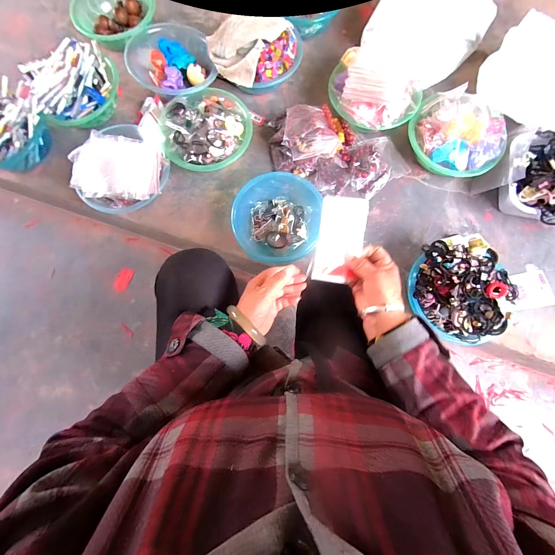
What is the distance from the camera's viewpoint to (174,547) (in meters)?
0.143

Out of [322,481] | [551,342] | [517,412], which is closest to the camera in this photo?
[322,481]

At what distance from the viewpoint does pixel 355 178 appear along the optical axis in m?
0.662

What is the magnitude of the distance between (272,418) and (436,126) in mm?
763

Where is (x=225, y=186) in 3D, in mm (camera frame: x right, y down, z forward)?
(-145, -255, 708)

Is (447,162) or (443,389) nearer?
(443,389)

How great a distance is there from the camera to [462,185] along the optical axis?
687 millimetres

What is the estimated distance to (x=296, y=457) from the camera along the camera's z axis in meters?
0.188

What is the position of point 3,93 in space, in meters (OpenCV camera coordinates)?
(-0.683, -0.460, 0.632)

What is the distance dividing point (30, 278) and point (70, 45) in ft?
2.249

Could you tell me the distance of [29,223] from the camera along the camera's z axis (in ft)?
2.909

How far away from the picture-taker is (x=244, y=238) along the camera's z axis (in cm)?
62.0

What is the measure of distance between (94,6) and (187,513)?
1.236 meters

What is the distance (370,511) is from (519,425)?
0.949 meters

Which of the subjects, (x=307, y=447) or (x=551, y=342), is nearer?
(x=307, y=447)

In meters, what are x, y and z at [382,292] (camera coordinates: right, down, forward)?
(0.147, 0.021, 0.354)

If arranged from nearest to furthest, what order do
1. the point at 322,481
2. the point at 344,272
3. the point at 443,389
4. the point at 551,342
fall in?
1. the point at 322,481
2. the point at 443,389
3. the point at 344,272
4. the point at 551,342

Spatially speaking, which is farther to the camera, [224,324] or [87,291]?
[87,291]

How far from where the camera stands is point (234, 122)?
2.128 ft

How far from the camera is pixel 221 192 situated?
2.305 feet

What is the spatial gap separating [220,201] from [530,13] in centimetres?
93.3

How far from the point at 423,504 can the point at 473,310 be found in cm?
50.2

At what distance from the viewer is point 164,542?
0.145 meters
